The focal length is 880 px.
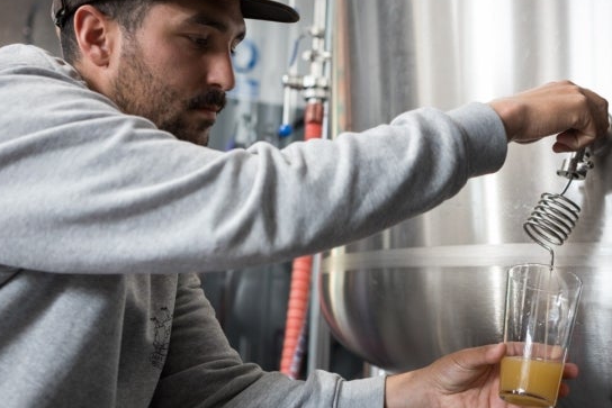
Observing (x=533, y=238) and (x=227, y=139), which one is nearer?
(x=533, y=238)

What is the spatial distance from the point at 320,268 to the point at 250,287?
3.32 feet

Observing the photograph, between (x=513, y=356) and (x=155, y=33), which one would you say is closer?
(x=513, y=356)

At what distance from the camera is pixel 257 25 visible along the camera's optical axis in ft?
7.24

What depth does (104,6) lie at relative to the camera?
0.87 meters

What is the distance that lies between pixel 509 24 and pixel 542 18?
36 mm

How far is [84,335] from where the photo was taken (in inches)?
27.4

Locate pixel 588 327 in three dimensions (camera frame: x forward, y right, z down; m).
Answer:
(0.74, 0.24, 0.11)

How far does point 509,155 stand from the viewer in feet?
2.61

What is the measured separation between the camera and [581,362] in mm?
759

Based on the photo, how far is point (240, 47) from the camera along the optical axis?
2.19 m

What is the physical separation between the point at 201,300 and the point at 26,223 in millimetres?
430

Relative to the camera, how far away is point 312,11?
2.17 m

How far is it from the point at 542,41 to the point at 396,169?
9.7 inches

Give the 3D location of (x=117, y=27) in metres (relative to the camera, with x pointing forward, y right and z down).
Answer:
(0.86, -0.18, -0.17)

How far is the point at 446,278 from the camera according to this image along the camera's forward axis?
2.80 ft

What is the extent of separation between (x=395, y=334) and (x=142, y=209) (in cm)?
43

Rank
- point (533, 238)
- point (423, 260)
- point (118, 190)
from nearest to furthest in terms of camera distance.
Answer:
point (118, 190) < point (533, 238) < point (423, 260)

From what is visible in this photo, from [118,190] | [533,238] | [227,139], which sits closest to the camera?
[118,190]

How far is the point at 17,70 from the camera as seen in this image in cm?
68

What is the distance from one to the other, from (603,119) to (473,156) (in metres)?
0.13

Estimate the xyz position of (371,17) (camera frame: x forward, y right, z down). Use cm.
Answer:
(99, 8, -21)

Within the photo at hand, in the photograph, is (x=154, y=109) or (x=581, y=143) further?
(x=154, y=109)
